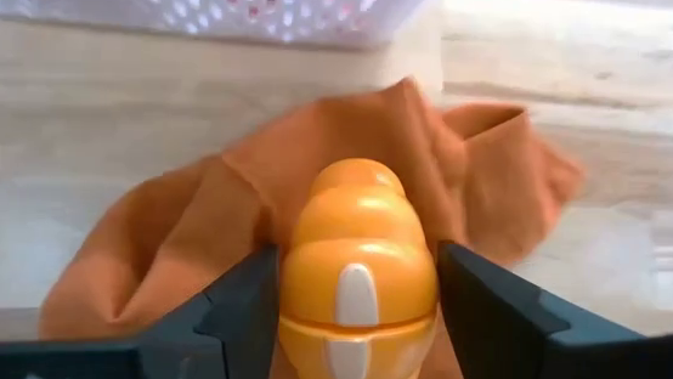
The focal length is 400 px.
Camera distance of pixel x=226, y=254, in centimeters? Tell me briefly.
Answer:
Pixel x=226, y=254 has a depth from the camera of 13.2 cm.
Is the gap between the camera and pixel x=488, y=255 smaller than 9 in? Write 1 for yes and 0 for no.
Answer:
1
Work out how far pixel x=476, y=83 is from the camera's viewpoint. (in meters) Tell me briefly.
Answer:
The depth of pixel x=476, y=83 is 0.165 m.
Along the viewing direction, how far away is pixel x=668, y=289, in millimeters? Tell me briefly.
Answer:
Pixel x=668, y=289 has a depth from the camera of 173 mm.
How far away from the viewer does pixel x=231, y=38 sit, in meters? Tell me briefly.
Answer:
Pixel x=231, y=38 sits 0.150 m from the camera.
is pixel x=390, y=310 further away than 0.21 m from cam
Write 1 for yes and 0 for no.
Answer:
0
